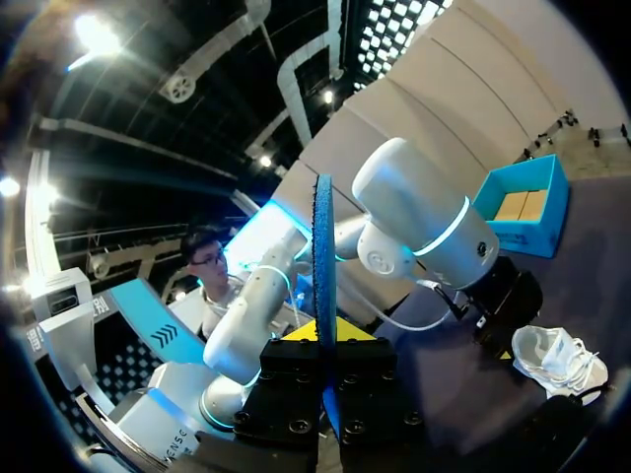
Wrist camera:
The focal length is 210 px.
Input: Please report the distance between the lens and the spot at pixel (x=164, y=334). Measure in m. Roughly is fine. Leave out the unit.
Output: 1.6
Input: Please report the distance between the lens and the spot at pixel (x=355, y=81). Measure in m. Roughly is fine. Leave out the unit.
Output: 4.9
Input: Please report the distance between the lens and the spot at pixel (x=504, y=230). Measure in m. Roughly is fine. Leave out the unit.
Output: 0.5
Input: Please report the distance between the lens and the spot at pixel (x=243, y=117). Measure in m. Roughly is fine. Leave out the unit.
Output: 4.6
